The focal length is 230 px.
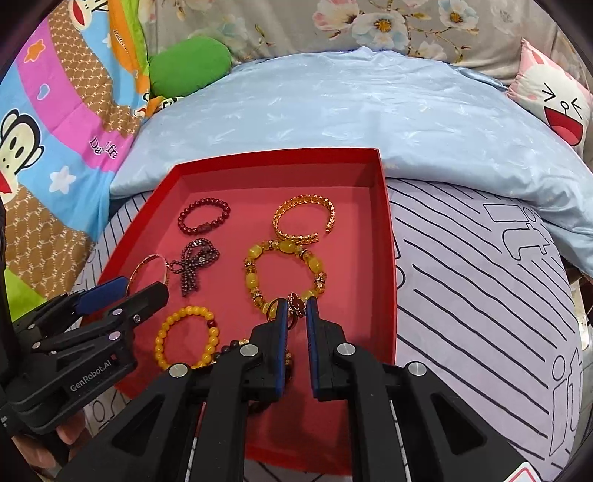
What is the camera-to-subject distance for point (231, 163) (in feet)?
0.770

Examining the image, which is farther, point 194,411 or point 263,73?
point 263,73

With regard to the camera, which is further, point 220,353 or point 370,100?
point 370,100

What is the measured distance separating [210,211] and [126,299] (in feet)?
0.514

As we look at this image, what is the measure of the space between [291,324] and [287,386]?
44 millimetres

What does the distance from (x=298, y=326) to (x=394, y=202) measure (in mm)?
150

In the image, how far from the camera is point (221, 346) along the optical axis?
0.155m

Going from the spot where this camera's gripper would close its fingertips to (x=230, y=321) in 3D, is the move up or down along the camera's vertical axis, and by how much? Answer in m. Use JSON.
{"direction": "down", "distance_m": 0.019}

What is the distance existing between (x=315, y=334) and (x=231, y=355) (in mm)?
35

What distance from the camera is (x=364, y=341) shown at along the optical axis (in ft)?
0.462

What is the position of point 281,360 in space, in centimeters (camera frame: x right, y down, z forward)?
(-0.6, 4.0, 7.6)

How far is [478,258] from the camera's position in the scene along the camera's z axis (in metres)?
0.159

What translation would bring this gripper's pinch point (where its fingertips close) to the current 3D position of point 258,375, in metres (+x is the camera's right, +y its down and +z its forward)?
(-0.014, 0.006, -0.060)

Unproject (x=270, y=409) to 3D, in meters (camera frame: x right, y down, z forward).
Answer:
(-0.018, 0.104, 0.123)

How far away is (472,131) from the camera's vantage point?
236 millimetres

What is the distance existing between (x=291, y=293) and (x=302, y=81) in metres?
0.497

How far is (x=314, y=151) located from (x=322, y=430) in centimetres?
23.0

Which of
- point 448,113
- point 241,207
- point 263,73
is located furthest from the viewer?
point 263,73

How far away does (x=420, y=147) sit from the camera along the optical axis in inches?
8.40

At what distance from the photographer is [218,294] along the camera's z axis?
184mm

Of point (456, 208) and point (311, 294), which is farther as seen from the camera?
point (456, 208)

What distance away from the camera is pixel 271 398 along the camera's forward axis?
0.209 feet

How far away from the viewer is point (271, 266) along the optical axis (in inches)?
7.54

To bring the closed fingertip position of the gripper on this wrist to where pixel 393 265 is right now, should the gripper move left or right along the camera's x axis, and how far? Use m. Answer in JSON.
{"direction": "right", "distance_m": 0.051}

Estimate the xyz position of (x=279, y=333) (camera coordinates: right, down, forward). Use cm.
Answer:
(-0.8, 3.5, 9.1)

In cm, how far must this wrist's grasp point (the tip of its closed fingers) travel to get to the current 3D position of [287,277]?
5.6

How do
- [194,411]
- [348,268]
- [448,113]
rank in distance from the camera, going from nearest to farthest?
[194,411] → [348,268] → [448,113]
